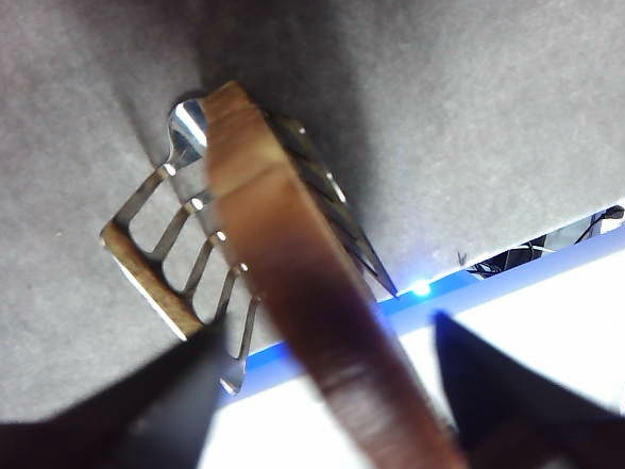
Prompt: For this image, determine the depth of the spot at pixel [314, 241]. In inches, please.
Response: 3.6

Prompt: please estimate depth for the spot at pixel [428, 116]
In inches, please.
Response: 8.7

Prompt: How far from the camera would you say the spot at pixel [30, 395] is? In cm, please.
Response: 24.3

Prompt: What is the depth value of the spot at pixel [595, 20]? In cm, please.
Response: 21.4

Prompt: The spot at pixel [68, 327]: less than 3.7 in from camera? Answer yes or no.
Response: no

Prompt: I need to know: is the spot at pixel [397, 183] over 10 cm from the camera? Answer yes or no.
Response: yes

